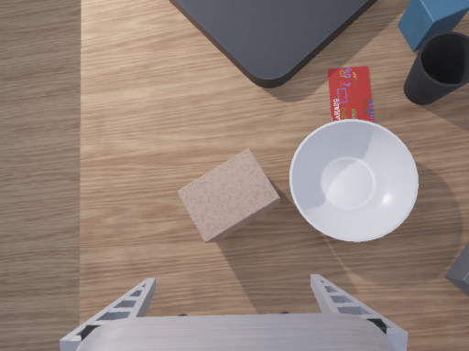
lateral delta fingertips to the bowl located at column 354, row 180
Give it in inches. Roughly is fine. Just about 6in to the right.
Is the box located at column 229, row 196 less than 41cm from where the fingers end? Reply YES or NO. YES
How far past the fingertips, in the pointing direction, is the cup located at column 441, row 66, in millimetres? 290mm ahead.
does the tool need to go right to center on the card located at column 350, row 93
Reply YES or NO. YES
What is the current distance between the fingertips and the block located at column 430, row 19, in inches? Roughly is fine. Looks like 16in.
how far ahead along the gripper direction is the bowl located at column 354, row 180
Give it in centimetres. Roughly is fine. Estimated 27cm.
